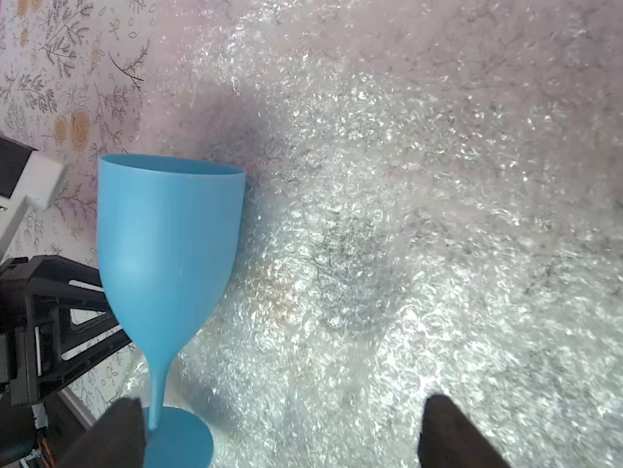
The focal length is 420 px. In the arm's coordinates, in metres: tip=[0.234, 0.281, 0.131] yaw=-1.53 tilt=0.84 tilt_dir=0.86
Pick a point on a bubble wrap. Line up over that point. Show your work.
Bubble wrap: pixel (559, 151)
Where the gripper would land: (451, 323)
Gap right in the picture ≈ 0.043 m
Gap up in the picture ≈ 0.068 m
Picture right, in the arm's axes = (cos(yaw), sin(yaw)) = (cos(-1.53), sin(-1.53)) = (0.041, -0.999)
Picture up, in the arm's axes = (-sin(yaw), cos(yaw)) = (0.999, 0.041)
Move = gap right × picture right + gap up × picture up = 0.043 × (0.041, -0.999) + 0.068 × (0.999, 0.041) = (0.070, -0.040) m
New position = tip + move = (0.234, 0.281) + (0.070, -0.040) = (0.304, 0.241) m
Length of the move = √(0.070² + (-0.040)²) = 0.081 m
Lined up before moving (within 0.02 m)? 0.081 ≥ 0.02, so no
